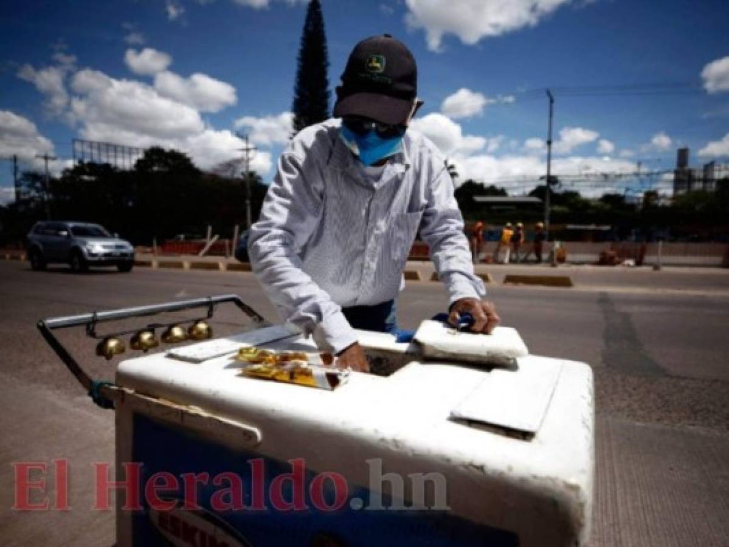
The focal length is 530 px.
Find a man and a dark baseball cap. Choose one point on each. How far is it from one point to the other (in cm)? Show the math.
Man: pixel (362, 212), depth ≈ 128.8 cm
Dark baseball cap: pixel (378, 81), depth ≈ 117.0 cm
Gap in the image plane ≈ 27.8 cm
Depth gap = 128.8 - 117.0 = 11.8 cm
Distance = √(gap in the image plane² + depth gap²) = √(27.8² + 11.8²) = 30.2 cm
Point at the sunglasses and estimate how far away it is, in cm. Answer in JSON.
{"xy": [373, 126], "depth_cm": 120.9}
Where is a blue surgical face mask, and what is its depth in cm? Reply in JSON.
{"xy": [370, 146], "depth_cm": 122.6}
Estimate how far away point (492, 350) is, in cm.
95.5
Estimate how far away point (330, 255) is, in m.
1.305
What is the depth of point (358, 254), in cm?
131.2
